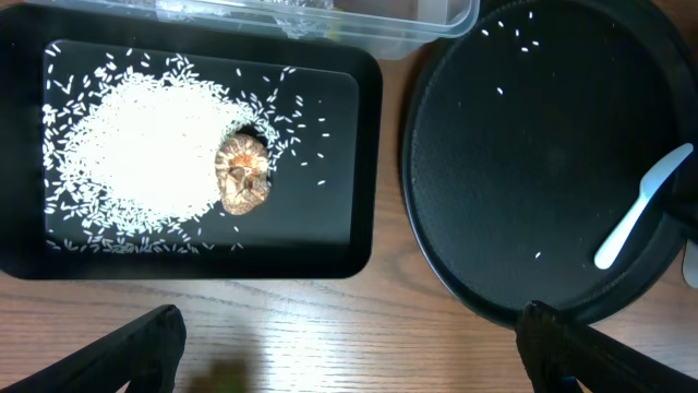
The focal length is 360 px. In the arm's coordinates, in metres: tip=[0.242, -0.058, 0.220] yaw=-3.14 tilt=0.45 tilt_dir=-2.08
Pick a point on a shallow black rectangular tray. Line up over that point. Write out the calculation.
Shallow black rectangular tray: pixel (307, 239)
Spot straight below the gripper: (292, 216)
Offset right in the picture: about 0.013 m
Offset up in the picture: about -0.022 m
Picture right, in the arm's axes = (cos(yaw), sin(yaw)) = (cos(-3.14), sin(-3.14)) = (-1.000, -0.002)
Picture up, in the arm's axes = (-sin(yaw), cos(yaw)) = (0.002, -1.000)
Move = offset right * picture right + offset up * picture up = 0.013 * (-1.000, -0.002) + (-0.022) * (0.002, -1.000) = (-0.013, 0.022) m
Goal = tip + move = (0.242, -0.058) + (-0.013, 0.022) = (0.229, -0.036) m
Distance to move = sqrt((-0.013)^2 + 0.022^2) = 0.026 m
Lined up before the move (within 0.02 m)? 0.026 >= 0.02, so no
